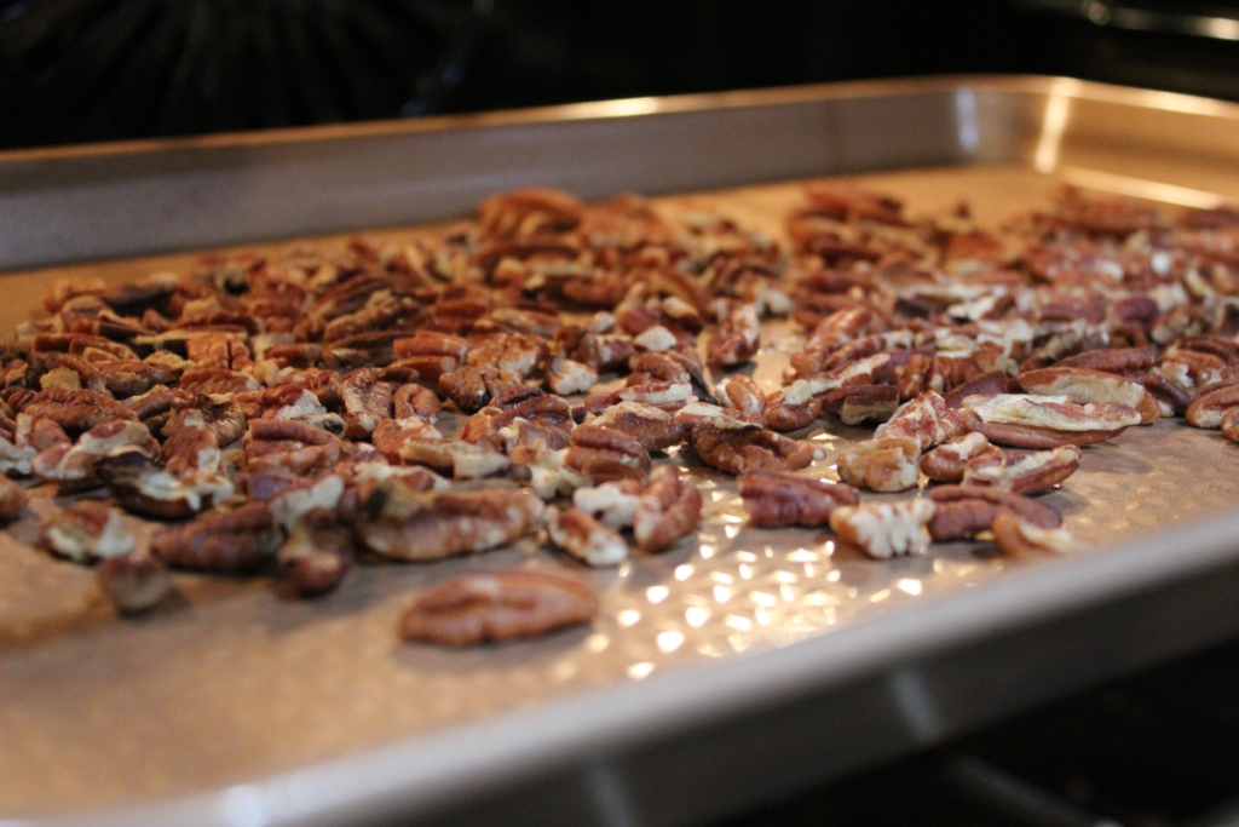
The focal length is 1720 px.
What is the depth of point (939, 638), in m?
0.25
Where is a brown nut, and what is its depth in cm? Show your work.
Pixel: (499, 608)
Edges: (402, 620), (595, 596)
Apparent size = √((595 − 402)² + (620 − 596)²) = 194 px
Real size ≈ 3.0 cm
Depth = focal length × real size ÷ apparent size = 1720 × 3.0 ÷ 194 = 26.6 cm
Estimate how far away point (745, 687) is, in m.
0.24
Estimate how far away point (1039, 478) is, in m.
0.31
